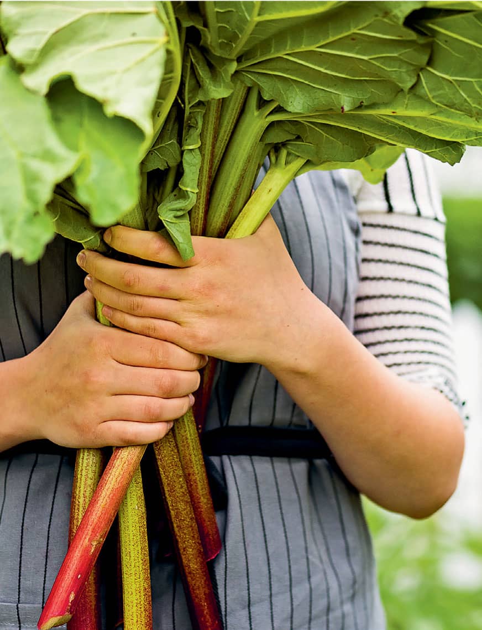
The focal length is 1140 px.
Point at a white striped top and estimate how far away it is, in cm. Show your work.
Location: (406, 274)
Edges: (399, 159), (422, 384)
Apparent size = √((422 - 399)² + (384 - 159)²) = 226 px
Real size ≈ 16.0 cm
Depth = focal length · real size / apparent size = 1140 · 16.0 / 226 = 80.7 cm
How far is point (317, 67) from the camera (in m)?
0.59
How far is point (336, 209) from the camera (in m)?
0.79
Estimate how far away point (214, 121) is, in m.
0.63
